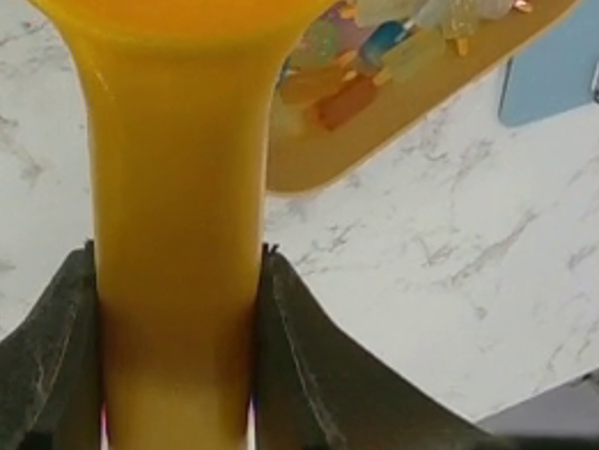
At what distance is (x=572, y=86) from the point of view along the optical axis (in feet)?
1.610

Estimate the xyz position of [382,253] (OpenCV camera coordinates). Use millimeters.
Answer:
(44, 15, 499)

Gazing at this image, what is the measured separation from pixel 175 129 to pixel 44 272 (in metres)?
0.303

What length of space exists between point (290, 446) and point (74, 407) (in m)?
0.022

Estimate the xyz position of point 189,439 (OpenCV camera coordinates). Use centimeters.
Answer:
(-1.6, 3.0, 12.9)

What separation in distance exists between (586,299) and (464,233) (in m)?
0.156

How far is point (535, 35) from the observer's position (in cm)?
39.5

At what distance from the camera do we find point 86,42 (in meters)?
0.097

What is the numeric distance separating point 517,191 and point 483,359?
5.39 inches

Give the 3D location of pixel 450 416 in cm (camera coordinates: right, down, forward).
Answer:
(1.4, 1.7, 8.6)

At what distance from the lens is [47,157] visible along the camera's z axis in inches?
14.02

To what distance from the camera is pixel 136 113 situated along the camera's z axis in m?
0.102

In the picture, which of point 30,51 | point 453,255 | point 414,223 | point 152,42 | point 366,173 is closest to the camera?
point 152,42

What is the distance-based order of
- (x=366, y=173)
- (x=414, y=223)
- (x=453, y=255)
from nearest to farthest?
(x=366, y=173) < (x=414, y=223) < (x=453, y=255)

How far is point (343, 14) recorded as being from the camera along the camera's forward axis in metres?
0.372

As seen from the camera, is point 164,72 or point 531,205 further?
point 531,205

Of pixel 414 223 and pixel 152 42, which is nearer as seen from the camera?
pixel 152 42

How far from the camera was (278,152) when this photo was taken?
1.267 ft

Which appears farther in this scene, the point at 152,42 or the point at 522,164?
the point at 522,164

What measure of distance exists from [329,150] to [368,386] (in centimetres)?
30.3

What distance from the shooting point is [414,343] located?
56.3 cm

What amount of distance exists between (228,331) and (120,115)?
3.5 centimetres

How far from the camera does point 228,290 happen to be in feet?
0.389
